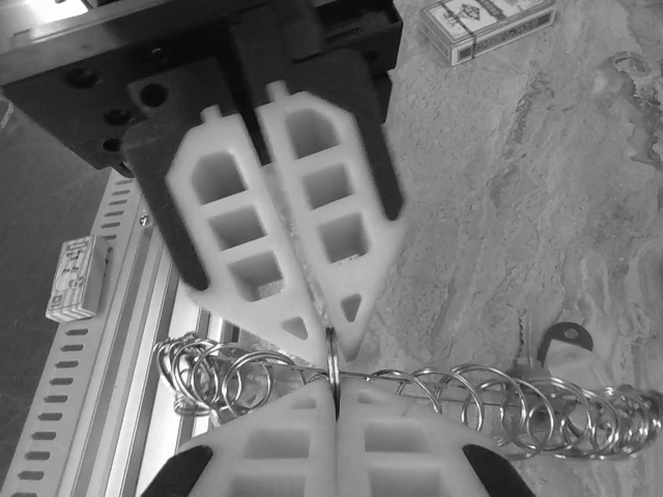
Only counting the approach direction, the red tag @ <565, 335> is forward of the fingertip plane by 3.9 inches.
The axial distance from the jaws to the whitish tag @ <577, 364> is 3.4 inches.
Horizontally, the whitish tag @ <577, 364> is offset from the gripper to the right.
